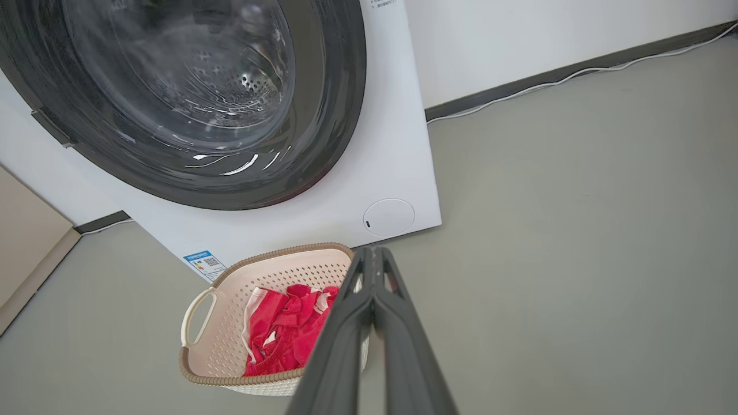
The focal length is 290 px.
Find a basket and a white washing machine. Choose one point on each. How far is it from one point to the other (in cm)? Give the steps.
Basket: at (313, 264), depth ≈ 52.6 cm
White washing machine: at (229, 107), depth ≈ 43.4 cm
Offset across the image ≈ 27.3 cm
Depth offset = 52.6 − 43.4 = 9.2 cm
Distance = √(offset across the image² + depth offset²) = √(27.3² + 9.2²) = 28.8 cm
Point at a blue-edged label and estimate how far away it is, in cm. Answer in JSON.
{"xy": [200, 260], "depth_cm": 63.6}
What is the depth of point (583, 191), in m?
0.53
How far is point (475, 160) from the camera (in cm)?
70.6
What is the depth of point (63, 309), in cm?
93.7
